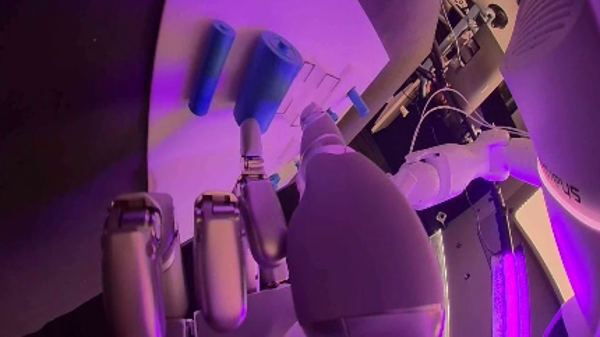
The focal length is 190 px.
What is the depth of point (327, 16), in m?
0.136
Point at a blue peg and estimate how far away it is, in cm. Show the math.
Pixel: (212, 66)
Endpoints: (194, 113), (225, 23)
Span in the image = √((225 − 194)² + (113 − 23)²) = 95 px
Real span ≈ 4.8 cm
Distance from the camera = focal length × real span ÷ span in the image = 190 × 4.8 ÷ 95 = 9.6 cm
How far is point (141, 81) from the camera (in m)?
0.082
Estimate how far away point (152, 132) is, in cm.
11.0
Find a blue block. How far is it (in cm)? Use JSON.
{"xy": [267, 78], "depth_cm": 11.1}
